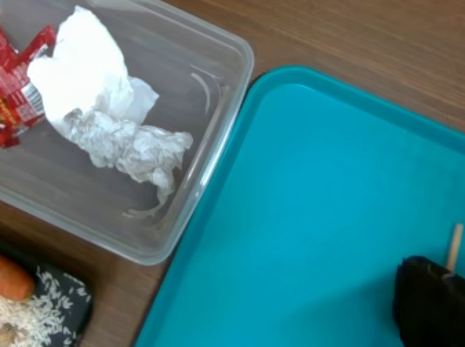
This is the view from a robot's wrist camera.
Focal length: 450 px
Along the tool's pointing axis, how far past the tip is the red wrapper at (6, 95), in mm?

303 mm

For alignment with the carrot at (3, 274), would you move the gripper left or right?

Left

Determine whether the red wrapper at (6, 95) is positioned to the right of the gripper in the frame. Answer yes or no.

No

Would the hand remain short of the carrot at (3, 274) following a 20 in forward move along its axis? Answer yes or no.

No

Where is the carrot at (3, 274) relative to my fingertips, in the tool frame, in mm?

Left 161 mm, down 230 mm, forward 224 mm

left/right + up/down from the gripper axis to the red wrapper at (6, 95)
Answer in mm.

Left 163 mm, down 91 mm

